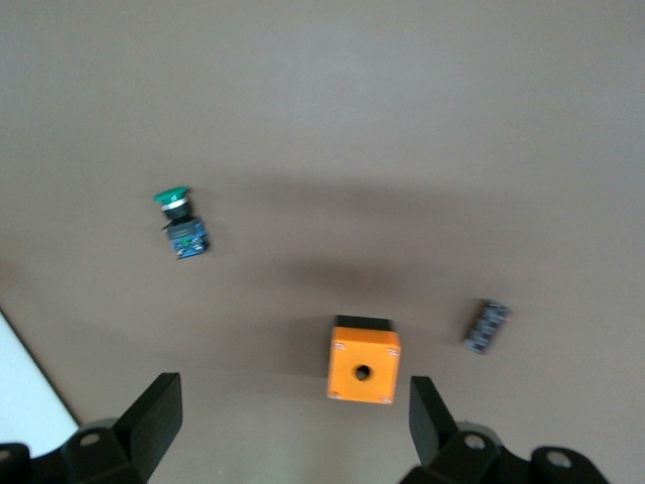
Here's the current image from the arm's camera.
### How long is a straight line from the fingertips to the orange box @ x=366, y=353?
288 mm.

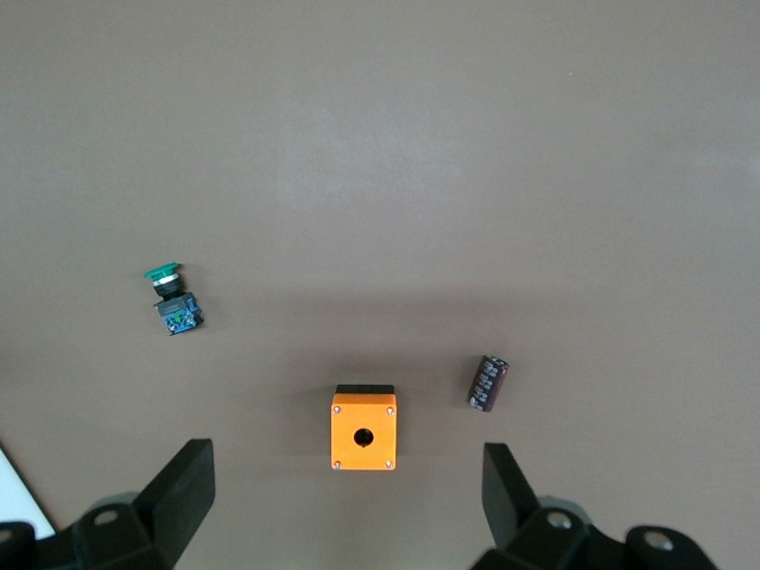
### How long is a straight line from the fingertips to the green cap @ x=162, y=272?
426 mm.

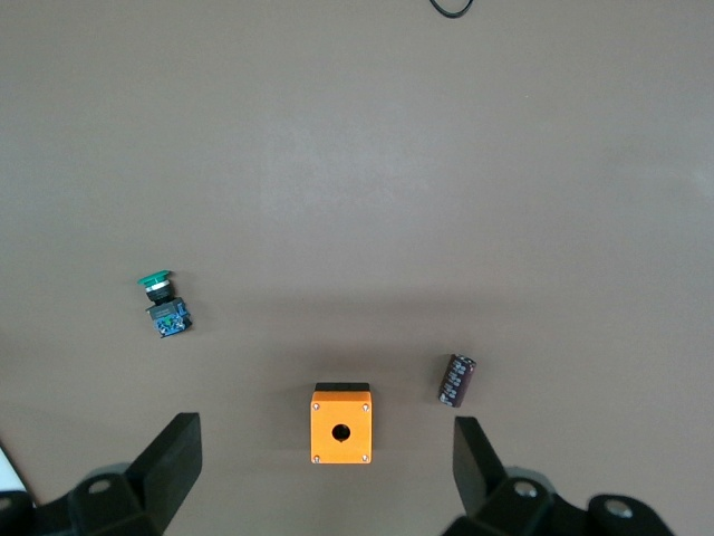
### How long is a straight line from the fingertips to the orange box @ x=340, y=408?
364 mm.

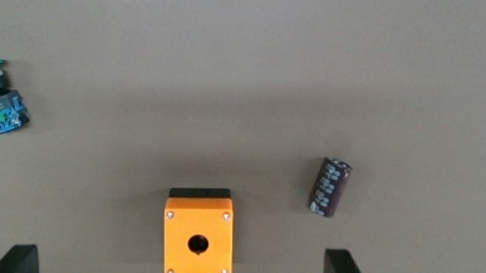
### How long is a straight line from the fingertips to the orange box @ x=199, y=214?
355 mm.

